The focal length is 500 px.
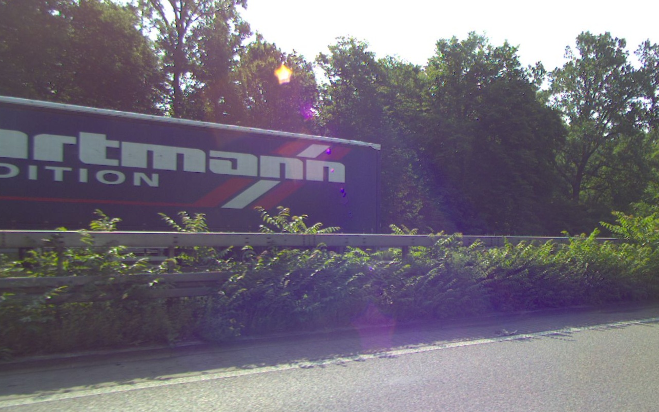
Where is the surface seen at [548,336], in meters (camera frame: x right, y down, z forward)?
(3.02, 1.73, 6.71)

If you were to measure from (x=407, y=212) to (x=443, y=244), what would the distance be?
26.3ft

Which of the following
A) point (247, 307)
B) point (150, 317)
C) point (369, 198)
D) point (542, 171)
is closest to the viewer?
point (150, 317)

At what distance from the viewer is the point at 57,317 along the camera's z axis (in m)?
5.84

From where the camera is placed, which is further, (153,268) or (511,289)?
(511,289)

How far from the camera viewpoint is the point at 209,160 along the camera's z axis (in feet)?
45.0

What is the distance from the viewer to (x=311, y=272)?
293 inches

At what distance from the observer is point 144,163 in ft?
42.5

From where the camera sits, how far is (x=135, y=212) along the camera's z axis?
1283cm

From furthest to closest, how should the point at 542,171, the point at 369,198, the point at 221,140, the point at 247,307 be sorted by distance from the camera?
the point at 542,171, the point at 369,198, the point at 221,140, the point at 247,307

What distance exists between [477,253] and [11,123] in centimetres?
1038

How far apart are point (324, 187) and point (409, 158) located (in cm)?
339

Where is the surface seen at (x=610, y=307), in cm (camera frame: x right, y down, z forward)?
(541, 188, 938)

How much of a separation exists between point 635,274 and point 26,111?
13.8m

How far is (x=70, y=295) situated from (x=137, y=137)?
24.9 feet

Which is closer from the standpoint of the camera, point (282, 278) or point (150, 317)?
point (150, 317)

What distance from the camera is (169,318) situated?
20.2ft

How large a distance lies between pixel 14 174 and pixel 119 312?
293 inches

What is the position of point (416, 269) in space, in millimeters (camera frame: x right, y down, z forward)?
(1430, 1003, 8172)

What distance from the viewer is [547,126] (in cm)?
4476

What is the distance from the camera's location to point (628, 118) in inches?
1942

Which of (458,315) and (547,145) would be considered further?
(547,145)

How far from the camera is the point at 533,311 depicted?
28.4ft
